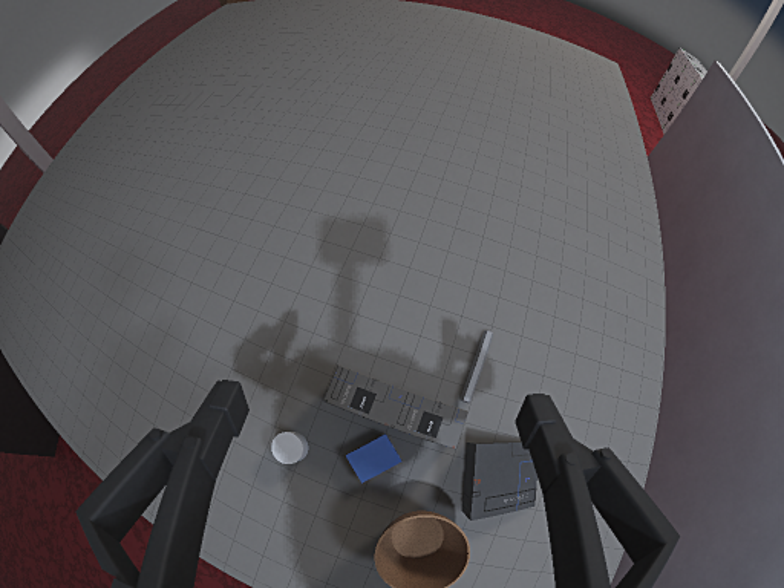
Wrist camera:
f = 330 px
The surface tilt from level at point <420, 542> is 0°.
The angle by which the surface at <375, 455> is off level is 0°.
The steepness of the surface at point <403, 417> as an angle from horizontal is 0°.
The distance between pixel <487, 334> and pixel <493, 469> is 119 mm.
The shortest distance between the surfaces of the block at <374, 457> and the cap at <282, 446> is 34 mm.
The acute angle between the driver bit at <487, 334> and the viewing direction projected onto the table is 22°.
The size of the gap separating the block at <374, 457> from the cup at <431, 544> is 39 mm.
